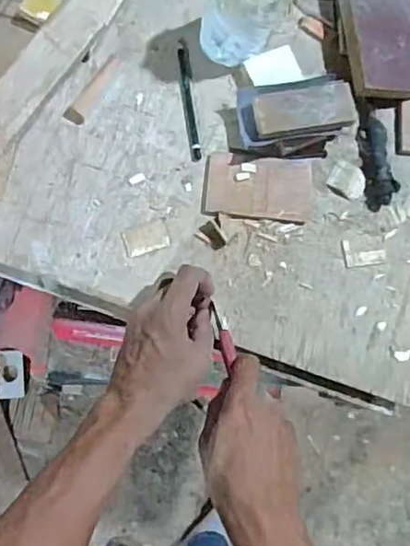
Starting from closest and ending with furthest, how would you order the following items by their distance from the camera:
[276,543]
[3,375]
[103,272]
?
[276,543] < [103,272] < [3,375]

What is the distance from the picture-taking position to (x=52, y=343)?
67.4cm

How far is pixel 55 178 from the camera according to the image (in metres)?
0.559

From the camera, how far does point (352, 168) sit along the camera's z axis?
22.99 inches

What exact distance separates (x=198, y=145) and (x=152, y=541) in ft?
2.954

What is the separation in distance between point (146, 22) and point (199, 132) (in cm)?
13.0

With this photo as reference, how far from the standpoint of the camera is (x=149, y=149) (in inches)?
22.55

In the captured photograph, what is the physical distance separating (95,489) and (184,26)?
449 millimetres

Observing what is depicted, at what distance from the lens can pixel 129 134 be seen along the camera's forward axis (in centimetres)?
57.3

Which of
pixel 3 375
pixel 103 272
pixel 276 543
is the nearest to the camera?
pixel 276 543

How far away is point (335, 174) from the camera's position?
22.94 inches

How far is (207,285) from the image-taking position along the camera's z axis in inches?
19.73

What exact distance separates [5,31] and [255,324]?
383mm

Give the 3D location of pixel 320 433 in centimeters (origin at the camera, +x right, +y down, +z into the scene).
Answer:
(24.0, 33.4, 123.0)

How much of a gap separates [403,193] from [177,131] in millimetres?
234

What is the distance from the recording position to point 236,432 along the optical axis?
0.456 meters

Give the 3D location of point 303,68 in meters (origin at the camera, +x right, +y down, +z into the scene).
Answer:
(0.101, -0.210, 0.594)

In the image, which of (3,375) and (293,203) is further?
(3,375)

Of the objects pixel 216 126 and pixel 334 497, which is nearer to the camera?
pixel 216 126

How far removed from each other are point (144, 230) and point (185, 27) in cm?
21.8

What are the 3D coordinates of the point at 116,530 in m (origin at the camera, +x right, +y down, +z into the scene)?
(-0.179, 0.520, 1.184)

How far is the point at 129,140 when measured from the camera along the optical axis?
57.2cm
